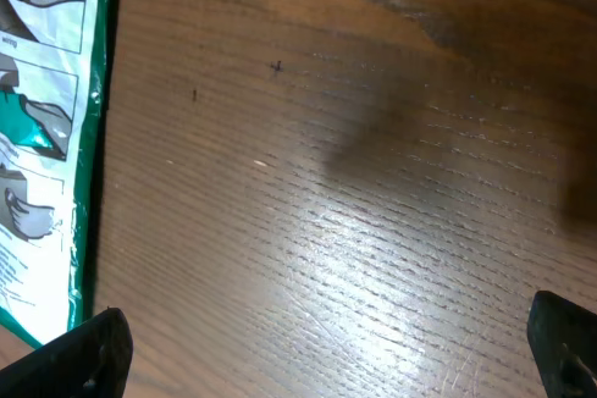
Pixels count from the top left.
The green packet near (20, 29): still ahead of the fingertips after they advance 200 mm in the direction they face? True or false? false
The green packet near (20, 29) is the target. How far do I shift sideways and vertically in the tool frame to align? left by 0.122 m, then up by 0.065 m
